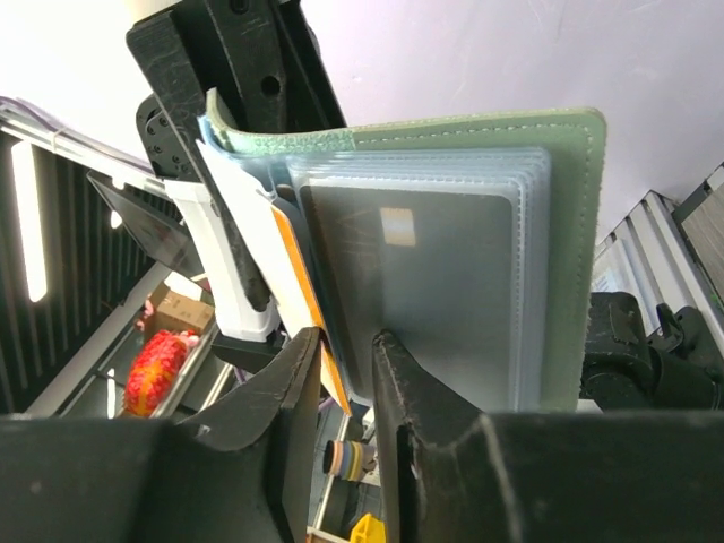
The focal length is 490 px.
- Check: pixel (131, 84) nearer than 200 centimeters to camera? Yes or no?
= Yes
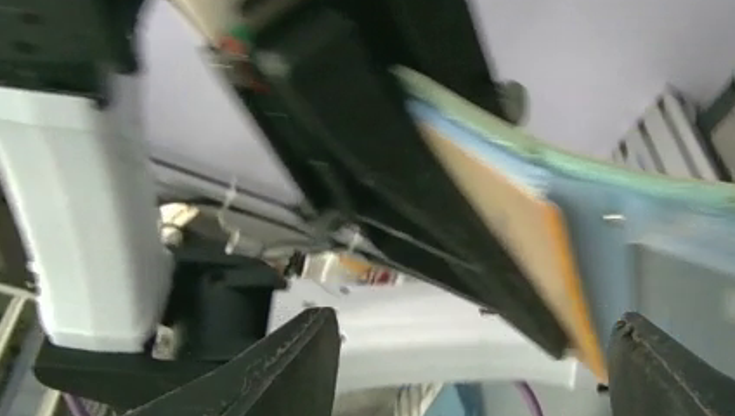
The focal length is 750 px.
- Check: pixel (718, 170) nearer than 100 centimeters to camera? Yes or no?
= Yes
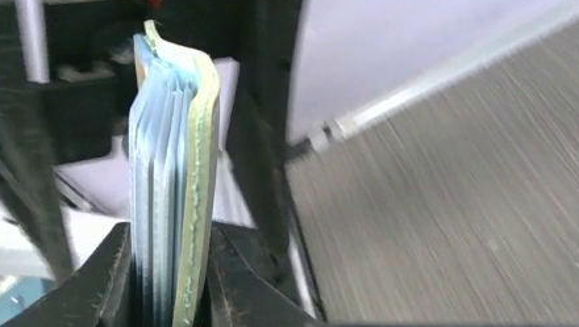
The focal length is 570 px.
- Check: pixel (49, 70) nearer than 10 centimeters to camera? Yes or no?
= No
